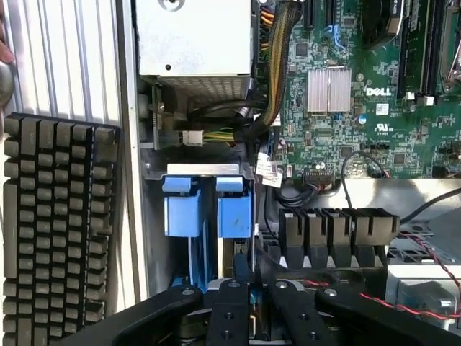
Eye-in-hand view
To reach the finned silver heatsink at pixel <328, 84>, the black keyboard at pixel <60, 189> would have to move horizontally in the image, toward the right.
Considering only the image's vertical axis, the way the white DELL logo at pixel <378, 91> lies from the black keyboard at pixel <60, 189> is up.
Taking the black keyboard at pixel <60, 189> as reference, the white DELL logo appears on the right side in the photo.
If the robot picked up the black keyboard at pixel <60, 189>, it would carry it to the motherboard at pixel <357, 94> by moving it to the right in the frame.
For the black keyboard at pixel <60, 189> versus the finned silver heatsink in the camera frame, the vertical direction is down.
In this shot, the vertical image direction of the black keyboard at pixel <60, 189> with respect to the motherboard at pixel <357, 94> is down.
